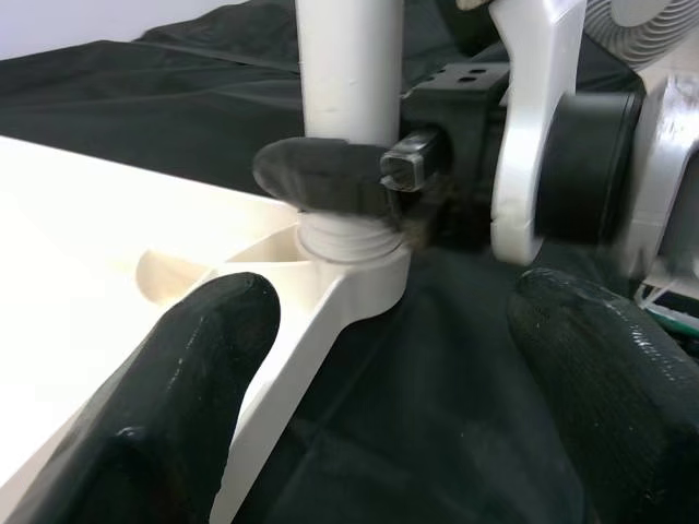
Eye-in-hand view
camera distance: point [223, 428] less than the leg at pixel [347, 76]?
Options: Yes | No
Yes
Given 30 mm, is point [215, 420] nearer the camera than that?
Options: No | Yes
No
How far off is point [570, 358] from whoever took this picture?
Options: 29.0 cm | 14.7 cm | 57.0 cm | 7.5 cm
7.5 cm
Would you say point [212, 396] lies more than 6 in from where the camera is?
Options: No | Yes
No
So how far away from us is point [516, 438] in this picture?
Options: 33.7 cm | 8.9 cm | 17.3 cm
17.3 cm
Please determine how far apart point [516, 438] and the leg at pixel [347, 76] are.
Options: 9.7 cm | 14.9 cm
14.9 cm
